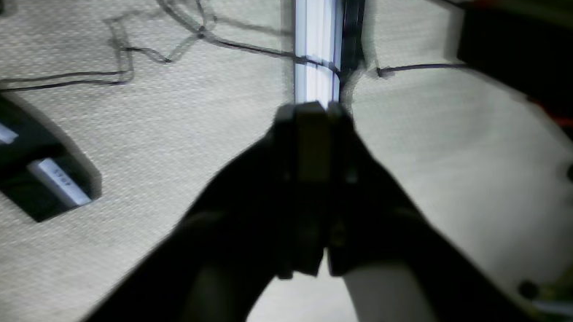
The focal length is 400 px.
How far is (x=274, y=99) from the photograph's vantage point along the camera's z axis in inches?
28.04

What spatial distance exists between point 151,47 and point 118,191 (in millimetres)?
267

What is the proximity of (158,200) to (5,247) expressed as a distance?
25.0 centimetres

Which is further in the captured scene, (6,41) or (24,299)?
(24,299)

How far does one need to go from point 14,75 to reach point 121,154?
189mm

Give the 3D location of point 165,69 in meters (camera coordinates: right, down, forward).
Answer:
(-0.185, -0.142, 0.615)

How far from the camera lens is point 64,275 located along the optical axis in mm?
768

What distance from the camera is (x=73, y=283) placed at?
0.79m

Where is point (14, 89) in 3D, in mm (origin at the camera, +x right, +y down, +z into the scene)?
(-371, -99, 554)

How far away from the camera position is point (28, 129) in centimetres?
57.6

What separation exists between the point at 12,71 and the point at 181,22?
0.759 ft

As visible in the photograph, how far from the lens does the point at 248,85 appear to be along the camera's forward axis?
680 millimetres

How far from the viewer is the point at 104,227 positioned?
0.74m

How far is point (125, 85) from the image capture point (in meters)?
0.61

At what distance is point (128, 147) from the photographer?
0.67 m

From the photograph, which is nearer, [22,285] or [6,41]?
[6,41]

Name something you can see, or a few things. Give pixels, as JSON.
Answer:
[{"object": "pale metal frame post", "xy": [316, 20]}]
